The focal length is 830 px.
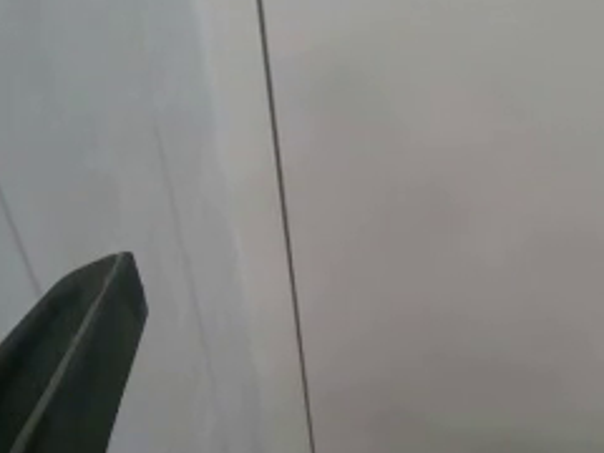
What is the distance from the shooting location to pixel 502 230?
0.508 meters

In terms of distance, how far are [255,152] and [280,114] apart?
1.24 inches

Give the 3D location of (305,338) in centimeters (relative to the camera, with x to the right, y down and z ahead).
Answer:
(0.4, 8.1, 59.0)

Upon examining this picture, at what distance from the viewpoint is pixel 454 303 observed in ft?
1.807

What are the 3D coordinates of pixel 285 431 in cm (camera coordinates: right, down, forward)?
(-1.2, 16.5, 65.1)

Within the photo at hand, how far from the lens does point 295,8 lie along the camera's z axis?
1.466 ft

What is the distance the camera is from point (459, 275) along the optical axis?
0.536 m

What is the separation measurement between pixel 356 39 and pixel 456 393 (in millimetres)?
286

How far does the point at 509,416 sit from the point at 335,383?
0.136m

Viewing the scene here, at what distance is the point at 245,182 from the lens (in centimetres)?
51.9

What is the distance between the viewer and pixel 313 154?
0.500 meters

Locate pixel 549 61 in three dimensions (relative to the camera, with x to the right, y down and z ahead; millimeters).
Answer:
(133, -88, 437)

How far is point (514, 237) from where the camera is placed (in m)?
0.510

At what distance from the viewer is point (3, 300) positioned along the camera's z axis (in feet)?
0.915

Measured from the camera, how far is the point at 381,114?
0.476m

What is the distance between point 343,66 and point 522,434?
330 mm

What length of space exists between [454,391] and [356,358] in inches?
3.12

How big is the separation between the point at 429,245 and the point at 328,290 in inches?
3.14
